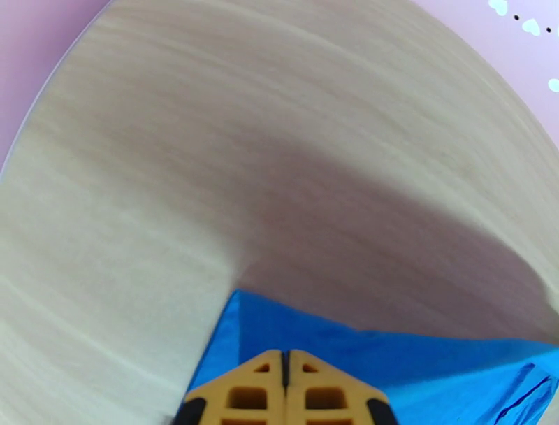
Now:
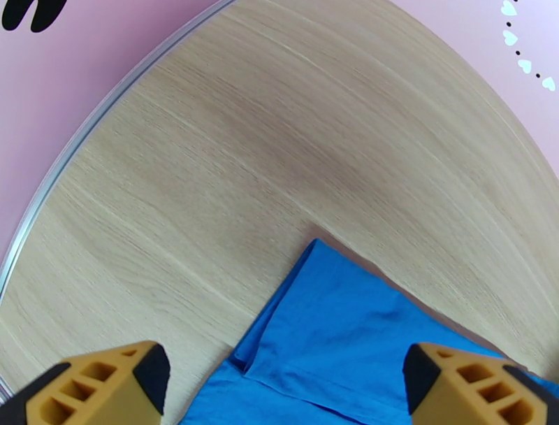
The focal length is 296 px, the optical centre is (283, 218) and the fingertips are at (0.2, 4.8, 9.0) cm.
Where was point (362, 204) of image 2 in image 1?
[287, 238]
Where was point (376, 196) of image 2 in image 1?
[305, 223]
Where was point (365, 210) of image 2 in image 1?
[292, 246]
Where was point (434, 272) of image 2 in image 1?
[400, 300]
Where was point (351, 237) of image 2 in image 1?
[278, 285]
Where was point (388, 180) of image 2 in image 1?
[320, 196]
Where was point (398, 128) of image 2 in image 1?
[329, 116]
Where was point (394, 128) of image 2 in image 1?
[323, 118]
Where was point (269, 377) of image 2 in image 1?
out of view
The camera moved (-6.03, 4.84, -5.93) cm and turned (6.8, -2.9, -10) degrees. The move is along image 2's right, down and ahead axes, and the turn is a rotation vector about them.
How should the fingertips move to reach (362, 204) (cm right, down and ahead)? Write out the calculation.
Same point in image 1: (287, 238)
Lens distortion: small
With the camera's turn undone = (287, 238) rotated by (-6.8, 2.9, 10) degrees = (295, 275)
Disparity in y = 275 - 204 = 71 px
Pixels from centre = 275 - 218 = 57 px
Depth = (focal length * move down - pixels from centre * move ahead) / disparity = (296 * 4.84 - 57 * (-5.93)) / 71 = (1432.64 - (-338.01)) / 71 = 1770.65 / 71 = 24.9 cm
Right of the camera: about 6.8 cm
Down from the camera: about -1.2 cm
From the fingertips = (right, down, depth) - fingertips = (6.8, -1.2, 24.9) - (0.2, 4.8, 9.0) = (6.6, -6.0, 15.9) cm
Would the fingertips close on that exact spot? no
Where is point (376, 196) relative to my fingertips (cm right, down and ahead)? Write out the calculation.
Same point in image 1: (305, 223)
Lens distortion: small
With the camera's turn undone = (305, 223) rotated by (-6.8, 2.9, 10) degrees = (316, 263)
Disparity in y = 263 - 196 = 67 px
Pixels from centre = 263 - 218 = 45 px
Depth = (focal length * move down - pixels from centre * move ahead) / disparity = (296 * 4.84 - 45 * (-5.93)) / 67 = (1432.64 - (-266.85)) / 67 = 1699.49 / 67 = 25.4 cm
Right of the camera: about 8.3 cm
Down from the camera: about -2.0 cm
From the fingertips = (right, down, depth) - fingertips = (8.3, -2.0, 25.4) - (0.2, 4.8, 9.0) = (8.1, -6.8, 16.4) cm
Would the fingertips close on that exact spot? no
